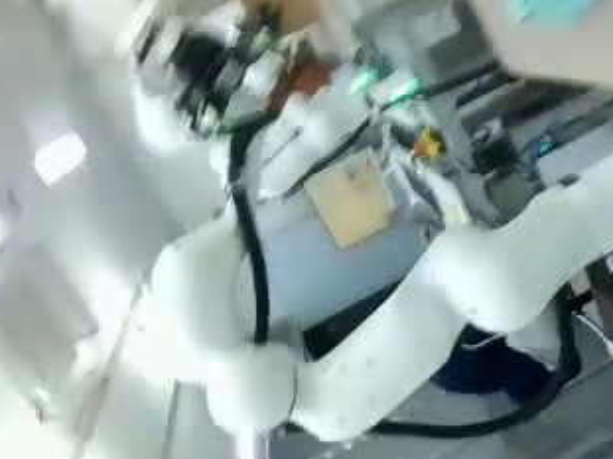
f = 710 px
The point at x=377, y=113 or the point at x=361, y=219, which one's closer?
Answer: point at x=377, y=113
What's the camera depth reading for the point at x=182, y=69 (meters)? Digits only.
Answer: 0.8
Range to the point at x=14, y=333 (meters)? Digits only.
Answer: 2.4
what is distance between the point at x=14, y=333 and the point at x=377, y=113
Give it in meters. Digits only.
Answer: 1.5
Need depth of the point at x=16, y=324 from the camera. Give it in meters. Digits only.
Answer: 2.5
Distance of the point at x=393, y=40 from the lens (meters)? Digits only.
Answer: 2.3
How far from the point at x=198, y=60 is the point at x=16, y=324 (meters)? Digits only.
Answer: 2.0
